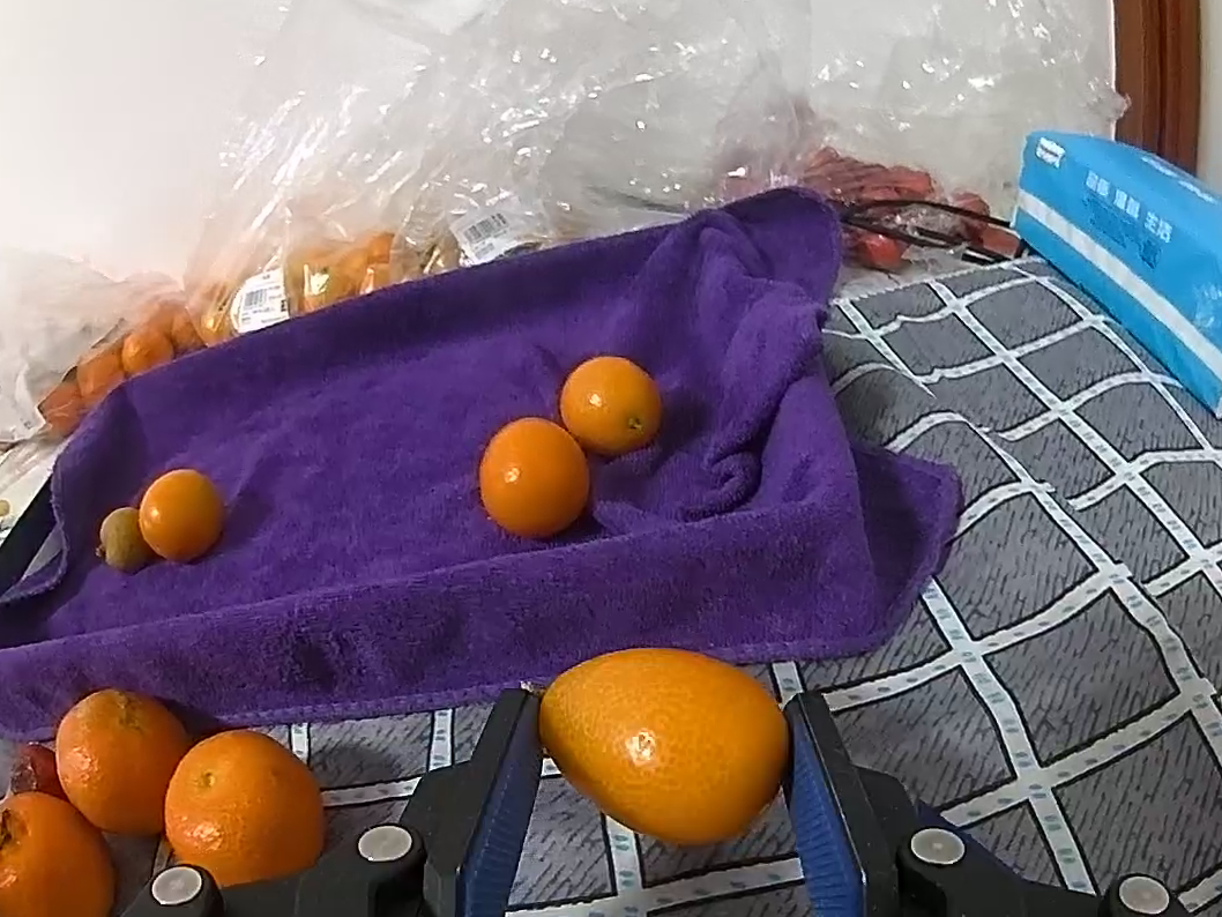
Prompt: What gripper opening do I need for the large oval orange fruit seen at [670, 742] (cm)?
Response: 4.0

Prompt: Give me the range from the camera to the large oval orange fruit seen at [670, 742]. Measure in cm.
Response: 10.0

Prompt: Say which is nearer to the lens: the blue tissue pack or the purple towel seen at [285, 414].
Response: blue tissue pack

